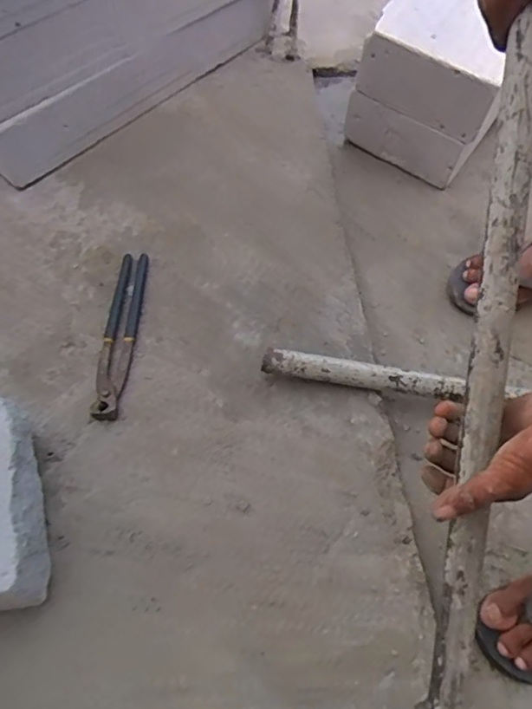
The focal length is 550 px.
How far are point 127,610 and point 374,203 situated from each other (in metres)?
0.661

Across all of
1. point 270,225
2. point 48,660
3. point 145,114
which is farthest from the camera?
point 145,114

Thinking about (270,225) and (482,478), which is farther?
(270,225)

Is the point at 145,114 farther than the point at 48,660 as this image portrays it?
Yes

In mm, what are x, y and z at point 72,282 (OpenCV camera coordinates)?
(-270, -101, 763)

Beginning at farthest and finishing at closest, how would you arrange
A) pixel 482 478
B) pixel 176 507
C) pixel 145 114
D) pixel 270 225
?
1. pixel 145 114
2. pixel 270 225
3. pixel 176 507
4. pixel 482 478

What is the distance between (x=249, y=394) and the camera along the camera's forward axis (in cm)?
68.5

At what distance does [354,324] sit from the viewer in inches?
28.87

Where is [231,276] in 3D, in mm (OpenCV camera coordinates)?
(-48, -110, 768)

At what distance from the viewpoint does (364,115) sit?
0.864m

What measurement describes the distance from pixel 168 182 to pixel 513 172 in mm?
567

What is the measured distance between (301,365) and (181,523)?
228mm

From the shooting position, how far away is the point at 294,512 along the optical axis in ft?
2.006

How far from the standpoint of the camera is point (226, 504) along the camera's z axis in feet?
2.023

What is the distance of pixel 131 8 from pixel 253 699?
88.8 centimetres

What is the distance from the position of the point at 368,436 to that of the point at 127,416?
0.294m

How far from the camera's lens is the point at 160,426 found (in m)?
0.664

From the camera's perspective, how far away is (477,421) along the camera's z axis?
43.6 cm

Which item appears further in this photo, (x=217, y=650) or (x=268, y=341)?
(x=268, y=341)

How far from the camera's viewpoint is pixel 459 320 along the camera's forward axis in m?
0.774

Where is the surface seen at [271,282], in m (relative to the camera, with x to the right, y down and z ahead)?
(0.008, -0.099, 0.763)

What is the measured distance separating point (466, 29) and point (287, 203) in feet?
1.080

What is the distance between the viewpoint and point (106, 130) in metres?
0.881
